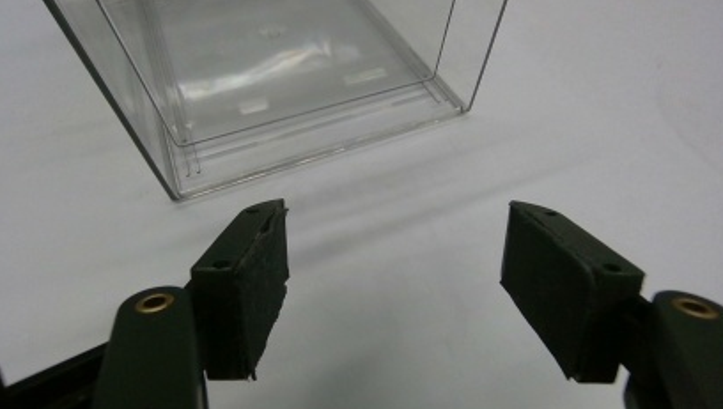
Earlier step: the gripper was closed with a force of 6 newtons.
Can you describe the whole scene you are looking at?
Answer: A clear, see-through plastic container rests on a plain white surface near the top of the view. Two dark gripper fingers reach in from the lower left and lower right, with an empty gap between them.
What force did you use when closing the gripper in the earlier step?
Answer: The gripper was closed with a force of 6 newtons.
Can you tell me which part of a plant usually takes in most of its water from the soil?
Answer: The roots usually take in most of a plant's water from the soil.
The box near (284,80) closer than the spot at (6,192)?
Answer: No
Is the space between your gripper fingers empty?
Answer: Yes, it's empty.
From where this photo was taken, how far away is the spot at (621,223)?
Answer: 0.173 metres
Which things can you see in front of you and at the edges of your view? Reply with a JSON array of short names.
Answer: ["clear plastic container", "white surface", "two dark gripper fingers"]
